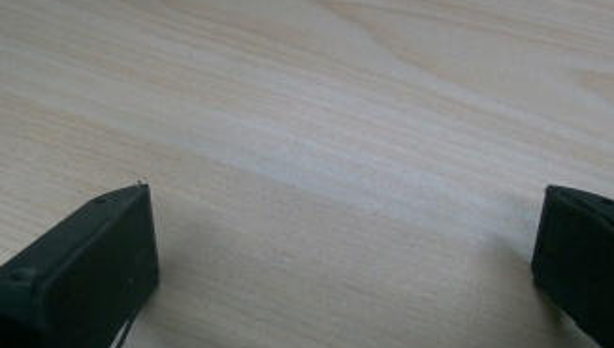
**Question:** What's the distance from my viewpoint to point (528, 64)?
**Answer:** Approx. 13.1 centimetres.

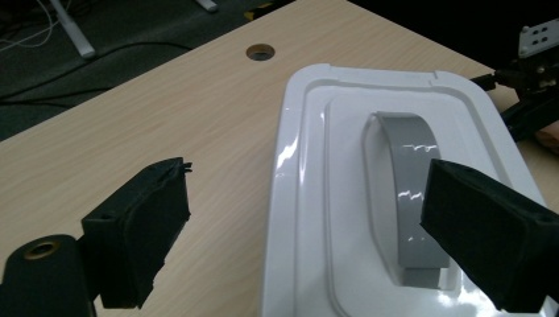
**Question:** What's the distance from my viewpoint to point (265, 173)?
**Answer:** Approx. 34.7 centimetres.

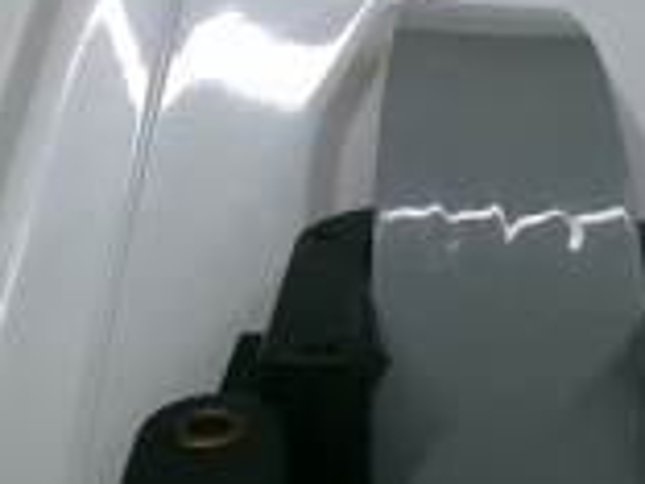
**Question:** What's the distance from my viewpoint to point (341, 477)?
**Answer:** Approx. 7.8 centimetres.

